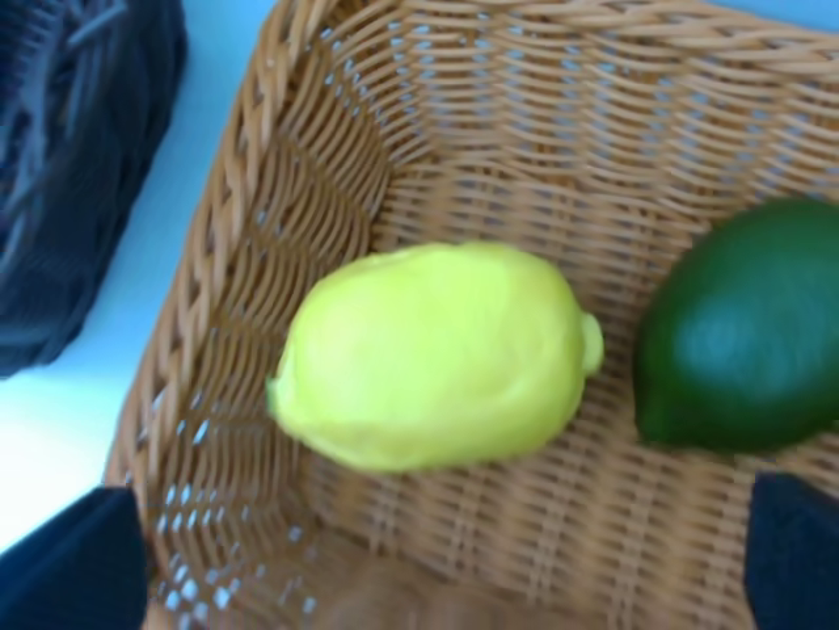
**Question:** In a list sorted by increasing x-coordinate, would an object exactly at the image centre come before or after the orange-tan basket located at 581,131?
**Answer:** before

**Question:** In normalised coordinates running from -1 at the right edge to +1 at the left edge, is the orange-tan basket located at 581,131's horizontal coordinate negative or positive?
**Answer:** negative

